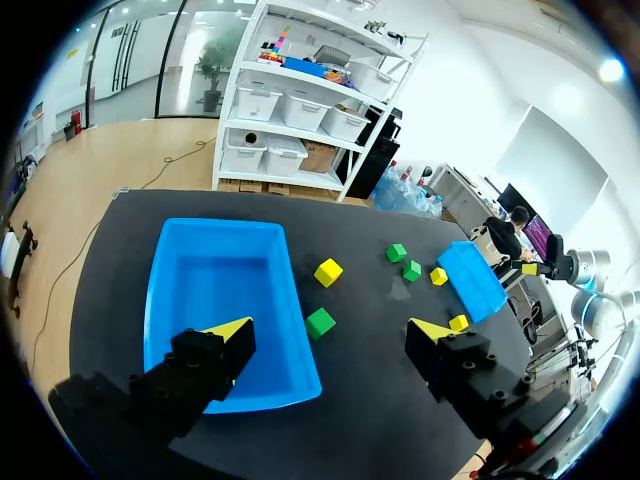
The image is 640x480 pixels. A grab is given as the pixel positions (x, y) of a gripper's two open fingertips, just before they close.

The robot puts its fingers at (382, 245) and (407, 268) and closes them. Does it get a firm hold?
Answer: No

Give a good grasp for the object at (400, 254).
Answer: [[388, 246], [397, 266]]

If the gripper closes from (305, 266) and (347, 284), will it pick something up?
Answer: Yes

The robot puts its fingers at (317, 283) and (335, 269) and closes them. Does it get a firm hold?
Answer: Yes

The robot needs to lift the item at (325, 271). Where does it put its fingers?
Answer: [[315, 265], [338, 286]]

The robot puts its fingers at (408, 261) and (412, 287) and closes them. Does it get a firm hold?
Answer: Yes

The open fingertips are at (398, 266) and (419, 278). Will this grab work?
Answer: Yes

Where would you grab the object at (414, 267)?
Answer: [[399, 263], [420, 281]]

